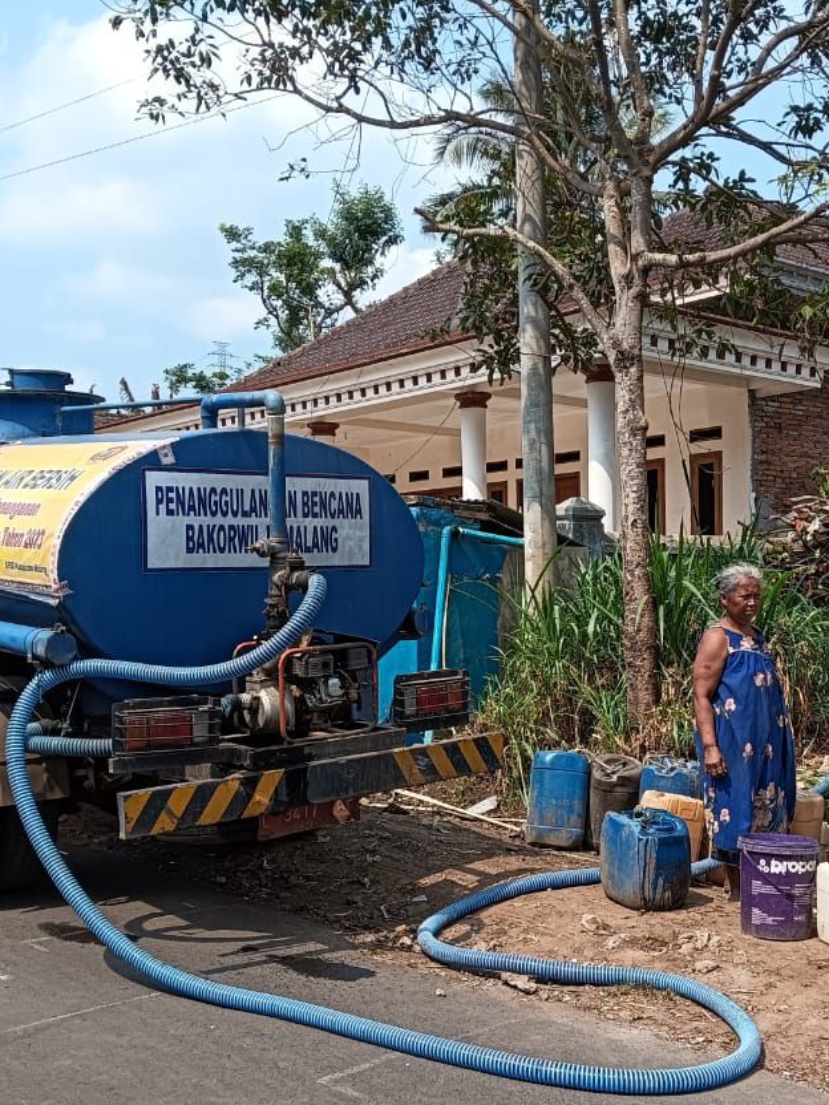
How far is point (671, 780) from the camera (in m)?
6.732
